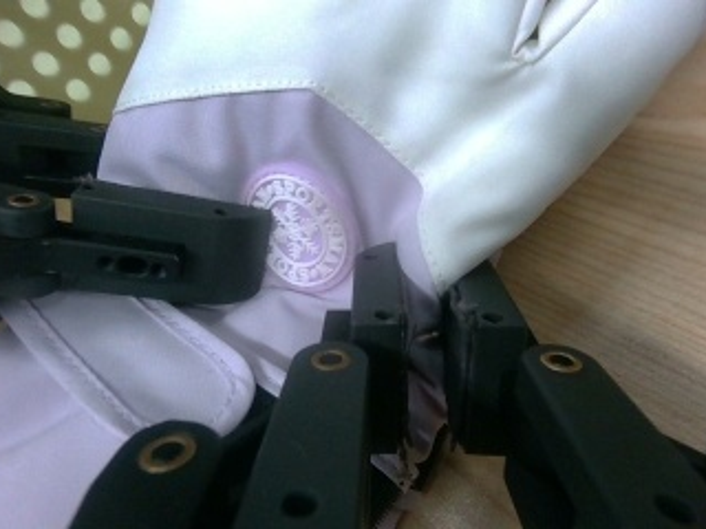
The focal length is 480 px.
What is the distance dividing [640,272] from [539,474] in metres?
0.07

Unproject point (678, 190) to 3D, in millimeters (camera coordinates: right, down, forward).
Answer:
(84, -19, 121)

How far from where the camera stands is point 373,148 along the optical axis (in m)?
0.09

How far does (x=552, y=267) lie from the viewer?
0.12 meters

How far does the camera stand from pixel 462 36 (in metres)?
0.08

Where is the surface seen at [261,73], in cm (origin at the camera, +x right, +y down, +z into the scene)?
(-1.6, -3.3, 8.2)

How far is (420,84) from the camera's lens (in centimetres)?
8.1

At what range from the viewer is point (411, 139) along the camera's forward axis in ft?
0.28

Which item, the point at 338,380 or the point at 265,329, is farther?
the point at 265,329

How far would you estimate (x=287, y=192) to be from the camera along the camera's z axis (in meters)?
0.09

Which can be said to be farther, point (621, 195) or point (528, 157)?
point (621, 195)

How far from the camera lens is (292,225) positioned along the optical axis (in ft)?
0.32

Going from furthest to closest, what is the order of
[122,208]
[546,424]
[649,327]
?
[649,327]
[122,208]
[546,424]

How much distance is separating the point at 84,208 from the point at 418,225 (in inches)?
2.27

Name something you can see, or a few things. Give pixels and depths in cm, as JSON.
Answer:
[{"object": "round printed badge", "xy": [296, 230], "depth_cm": 9.7}]

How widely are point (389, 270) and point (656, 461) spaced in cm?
5.2

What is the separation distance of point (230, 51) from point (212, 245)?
3.4 cm

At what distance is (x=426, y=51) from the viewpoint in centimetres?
7.9
